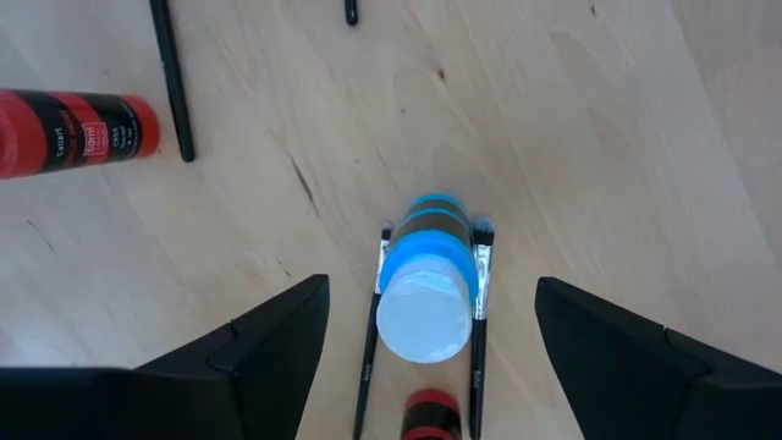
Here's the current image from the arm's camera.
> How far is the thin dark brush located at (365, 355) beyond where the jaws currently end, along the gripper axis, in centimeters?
9.2 centimeters.
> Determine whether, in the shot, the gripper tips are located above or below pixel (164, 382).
Above.
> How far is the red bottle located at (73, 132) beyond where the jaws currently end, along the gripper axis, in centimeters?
6.7 centimeters.
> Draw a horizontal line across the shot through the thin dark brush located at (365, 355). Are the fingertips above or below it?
Above.
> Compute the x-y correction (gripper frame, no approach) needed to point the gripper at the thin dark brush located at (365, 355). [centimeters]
Left: 2.7 centimeters, then down: 9.3 centimeters.
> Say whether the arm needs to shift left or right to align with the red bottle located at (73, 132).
Left.
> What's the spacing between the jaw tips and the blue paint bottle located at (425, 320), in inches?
0.3 inches.
